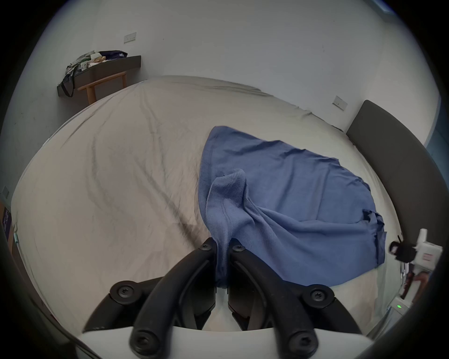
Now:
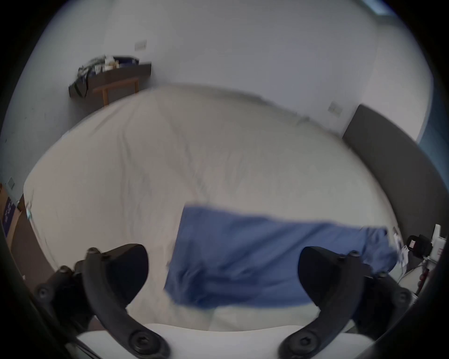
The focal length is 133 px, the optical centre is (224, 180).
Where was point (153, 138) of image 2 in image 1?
[124, 144]
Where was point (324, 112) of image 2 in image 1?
[328, 106]
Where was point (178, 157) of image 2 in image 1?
[149, 170]
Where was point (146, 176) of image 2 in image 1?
[109, 201]
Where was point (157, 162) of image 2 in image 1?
[123, 179]
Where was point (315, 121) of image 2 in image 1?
[318, 116]
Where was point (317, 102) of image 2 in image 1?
[320, 95]
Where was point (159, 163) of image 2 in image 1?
[124, 180]
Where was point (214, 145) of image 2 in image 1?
[199, 149]
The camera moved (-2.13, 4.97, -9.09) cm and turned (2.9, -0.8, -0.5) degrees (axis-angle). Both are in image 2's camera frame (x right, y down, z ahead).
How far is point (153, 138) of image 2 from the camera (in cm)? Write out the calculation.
In image 1: (124, 144)
Lens distortion: too large to triangulate
Estimated depth ≈ 35.0 cm
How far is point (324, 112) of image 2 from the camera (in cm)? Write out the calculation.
In image 1: (328, 106)
Lens distortion: too large to triangulate
Estimated depth ≈ 99.7 cm
